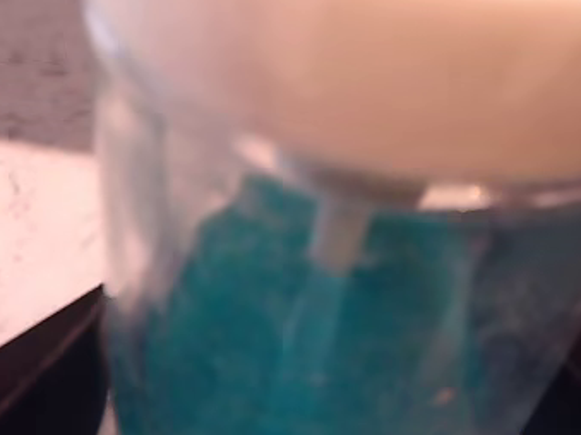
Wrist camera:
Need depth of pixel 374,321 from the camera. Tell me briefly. The camera depth at pixel 374,321 is 7.7 cm.
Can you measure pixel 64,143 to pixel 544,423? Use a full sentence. The segment joining pixel 64,143 and pixel 544,423 has a length of 13.2 cm.
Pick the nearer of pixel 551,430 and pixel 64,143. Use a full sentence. Of pixel 551,430 and pixel 64,143, the lower depth value goes to pixel 551,430.
